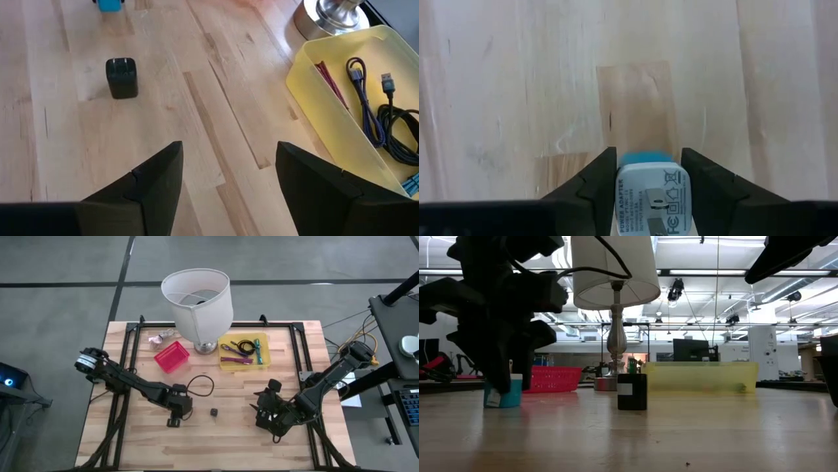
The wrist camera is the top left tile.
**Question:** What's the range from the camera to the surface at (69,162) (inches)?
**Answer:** 9.6 inches

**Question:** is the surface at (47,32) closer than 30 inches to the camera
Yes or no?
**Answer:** yes

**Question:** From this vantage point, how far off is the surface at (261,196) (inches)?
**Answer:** 10.5 inches

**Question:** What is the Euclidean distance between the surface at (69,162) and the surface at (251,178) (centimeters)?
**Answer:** 19.6 centimeters

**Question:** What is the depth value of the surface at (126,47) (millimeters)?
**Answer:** 326 millimeters

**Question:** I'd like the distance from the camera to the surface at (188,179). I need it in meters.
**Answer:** 0.259 meters

